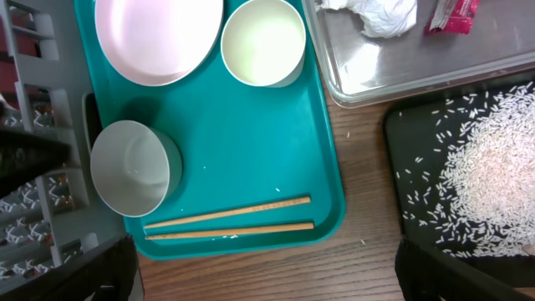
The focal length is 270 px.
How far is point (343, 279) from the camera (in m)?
0.324
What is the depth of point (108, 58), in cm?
35.8
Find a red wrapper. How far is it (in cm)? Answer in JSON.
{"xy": [452, 20], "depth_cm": 22.9}
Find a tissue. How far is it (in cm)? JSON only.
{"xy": [387, 15], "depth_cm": 24.9}
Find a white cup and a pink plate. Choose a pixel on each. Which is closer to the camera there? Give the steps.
White cup: pixel (264, 33), depth ≈ 24.0 cm
Pink plate: pixel (156, 33), depth ≈ 35.5 cm
Compare the depths: 24.0 < 35.5
Answer: white cup
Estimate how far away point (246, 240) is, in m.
0.344
